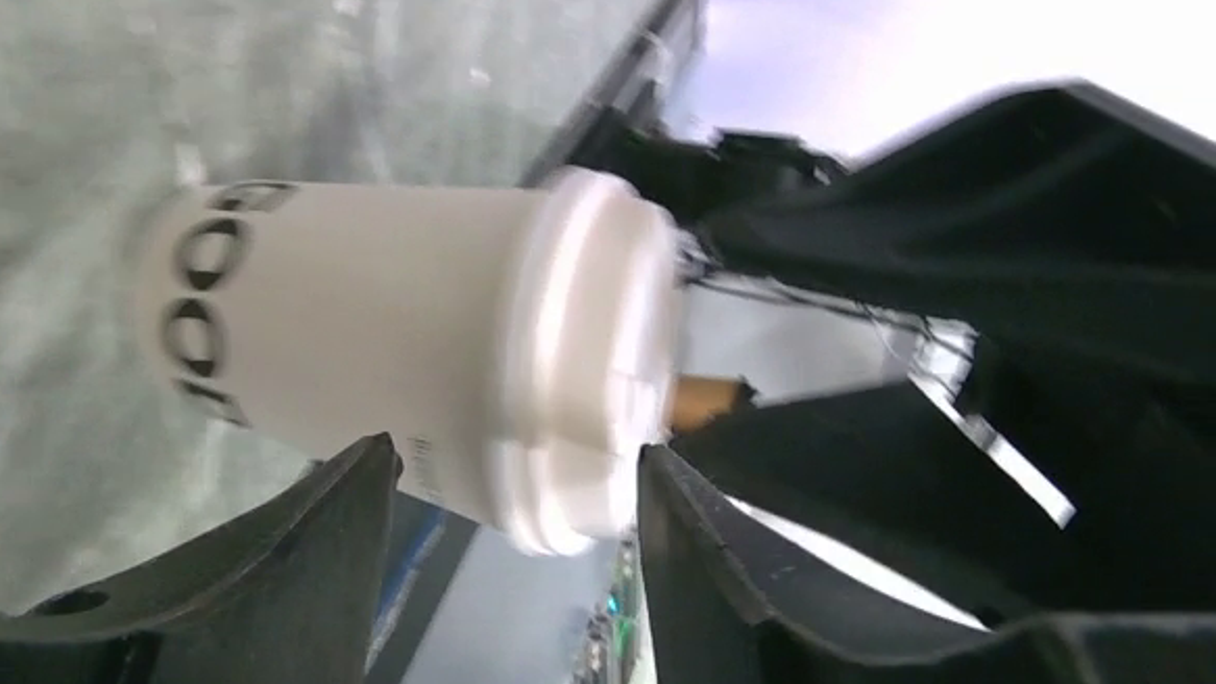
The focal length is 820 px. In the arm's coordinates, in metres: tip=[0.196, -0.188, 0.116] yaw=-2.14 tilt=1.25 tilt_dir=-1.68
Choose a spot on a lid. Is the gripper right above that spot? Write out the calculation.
Lid: pixel (582, 378)
Spot straight below the gripper: (57, 359)
Gap right in the image: about 0.015 m
Gap up in the image: about 0.011 m, after correcting for the viewing angle (in raw pixels, the point is below the landing spot)
Image right, in the arm's axes = (cos(yaw), sin(yaw)) = (cos(-2.14), sin(-2.14)) = (-0.539, -0.842)
Image up, in the arm's axes = (-sin(yaw), cos(yaw)) = (0.842, -0.539)
Move = gap right * image right + gap up * image up = 0.015 * (-0.539, -0.842) + 0.011 * (0.842, -0.539) = (0.001, -0.019) m
New position = tip + move = (0.196, -0.188) + (0.001, -0.019) = (0.197, -0.207) m
Distance to move = sqrt(0.001^2 + (-0.019)^2) = 0.019 m
Lined up (within 0.02 m)? 0.019 < 0.02, so yes
